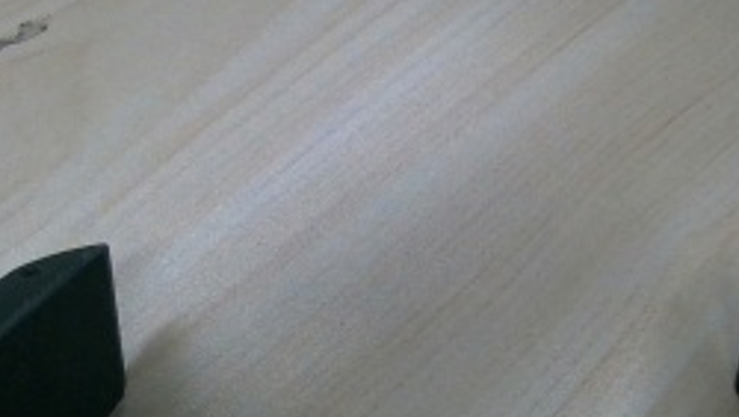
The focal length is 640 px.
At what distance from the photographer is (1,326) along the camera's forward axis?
0.209ft

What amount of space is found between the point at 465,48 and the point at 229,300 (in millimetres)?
70

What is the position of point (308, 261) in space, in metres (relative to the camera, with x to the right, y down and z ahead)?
(-0.010, 0.009, 0.111)

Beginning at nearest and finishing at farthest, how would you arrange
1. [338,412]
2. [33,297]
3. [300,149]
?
[33,297] < [338,412] < [300,149]

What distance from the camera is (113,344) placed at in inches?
3.33

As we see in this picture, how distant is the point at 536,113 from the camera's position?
126mm

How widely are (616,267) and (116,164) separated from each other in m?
0.092

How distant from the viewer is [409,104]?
0.416 feet

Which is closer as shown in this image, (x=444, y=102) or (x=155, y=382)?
(x=155, y=382)

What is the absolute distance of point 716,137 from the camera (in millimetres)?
123

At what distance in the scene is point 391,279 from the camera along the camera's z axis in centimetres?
11.0

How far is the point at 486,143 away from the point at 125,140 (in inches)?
2.70

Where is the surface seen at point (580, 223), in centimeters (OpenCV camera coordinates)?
(3.8, 0.3, 11.4)

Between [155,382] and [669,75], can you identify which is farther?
[669,75]

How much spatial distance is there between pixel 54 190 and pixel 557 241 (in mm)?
91

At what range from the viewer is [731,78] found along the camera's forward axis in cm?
13.0

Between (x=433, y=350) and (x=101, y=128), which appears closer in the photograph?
(x=433, y=350)

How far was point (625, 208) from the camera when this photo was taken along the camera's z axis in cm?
11.6

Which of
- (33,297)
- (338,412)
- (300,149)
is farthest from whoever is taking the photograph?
(300,149)

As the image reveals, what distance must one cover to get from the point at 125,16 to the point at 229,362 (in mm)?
80

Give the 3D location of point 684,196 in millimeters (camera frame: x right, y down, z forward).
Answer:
(58, -2, 117)

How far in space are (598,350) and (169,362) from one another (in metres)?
0.070

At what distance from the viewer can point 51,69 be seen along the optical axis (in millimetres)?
131
